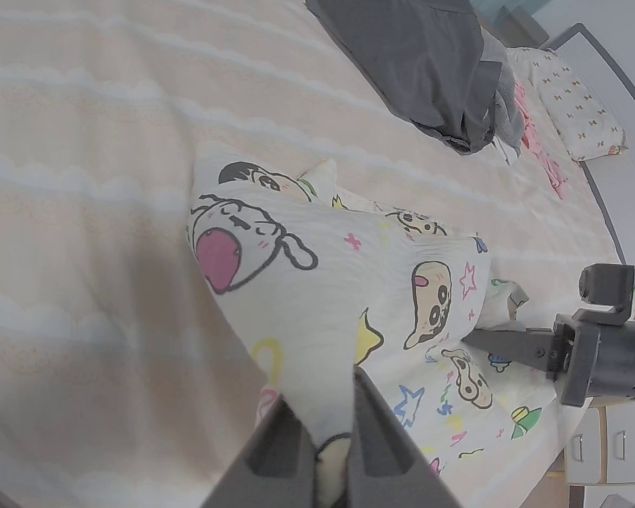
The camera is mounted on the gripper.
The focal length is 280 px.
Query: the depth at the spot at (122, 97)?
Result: Roughly 6 inches.
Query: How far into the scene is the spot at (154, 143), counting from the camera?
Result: 6 inches.
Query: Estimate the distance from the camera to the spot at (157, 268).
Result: Approximately 5 inches.
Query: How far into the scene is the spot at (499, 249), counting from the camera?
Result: Around 12 inches.
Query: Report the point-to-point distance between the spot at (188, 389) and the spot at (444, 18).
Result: My estimate is 17 inches.
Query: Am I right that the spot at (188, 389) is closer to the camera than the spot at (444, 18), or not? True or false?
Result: true
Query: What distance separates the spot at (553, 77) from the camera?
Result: 36 inches from the camera.
